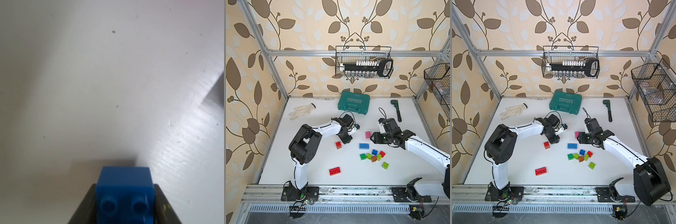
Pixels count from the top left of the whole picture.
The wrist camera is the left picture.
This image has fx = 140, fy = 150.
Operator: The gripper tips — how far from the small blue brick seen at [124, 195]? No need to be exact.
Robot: 2 centimeters
